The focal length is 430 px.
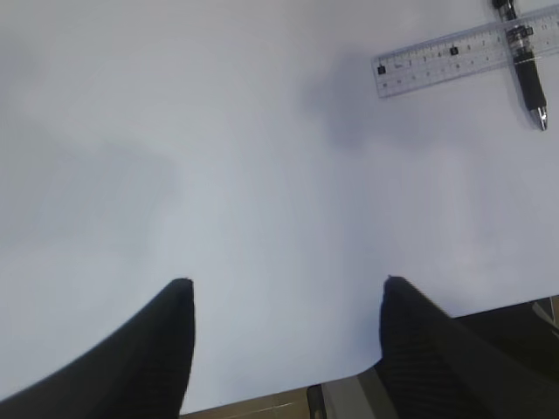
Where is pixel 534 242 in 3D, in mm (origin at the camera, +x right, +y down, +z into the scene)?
(180, 34, 307)

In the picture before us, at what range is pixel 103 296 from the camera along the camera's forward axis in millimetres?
309

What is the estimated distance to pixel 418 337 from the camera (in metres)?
0.093

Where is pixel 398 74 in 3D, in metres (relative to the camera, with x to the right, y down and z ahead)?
(0.083, -0.085, 0.304)

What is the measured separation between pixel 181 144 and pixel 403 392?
24.1cm

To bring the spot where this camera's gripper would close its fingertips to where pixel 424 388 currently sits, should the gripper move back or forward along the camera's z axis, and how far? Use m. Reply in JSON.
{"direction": "back", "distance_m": 0.029}

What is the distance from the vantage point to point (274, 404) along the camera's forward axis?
118.5cm

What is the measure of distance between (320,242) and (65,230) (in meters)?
0.182

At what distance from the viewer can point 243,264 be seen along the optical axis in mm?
308

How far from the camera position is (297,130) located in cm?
30.6

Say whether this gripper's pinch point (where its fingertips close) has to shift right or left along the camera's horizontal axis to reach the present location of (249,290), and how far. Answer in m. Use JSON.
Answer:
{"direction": "left", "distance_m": 0.024}

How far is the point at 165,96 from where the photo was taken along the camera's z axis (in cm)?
30.5

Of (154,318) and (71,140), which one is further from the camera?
(71,140)

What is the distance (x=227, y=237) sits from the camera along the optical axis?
1.009ft

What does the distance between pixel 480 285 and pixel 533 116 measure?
12.4 centimetres

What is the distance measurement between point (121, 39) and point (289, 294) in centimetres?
21.6

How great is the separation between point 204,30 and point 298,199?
0.136 metres

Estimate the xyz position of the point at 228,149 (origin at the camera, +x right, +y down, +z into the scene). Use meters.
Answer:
(-0.037, -0.032, 0.306)

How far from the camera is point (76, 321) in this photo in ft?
1.014

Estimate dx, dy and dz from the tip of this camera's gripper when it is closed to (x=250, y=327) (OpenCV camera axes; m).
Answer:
(-0.024, 0.064, 0.189)

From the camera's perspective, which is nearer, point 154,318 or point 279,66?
point 154,318

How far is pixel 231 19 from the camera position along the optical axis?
0.304 metres

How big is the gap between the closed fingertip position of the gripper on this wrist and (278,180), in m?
0.191

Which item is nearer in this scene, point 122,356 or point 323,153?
point 122,356
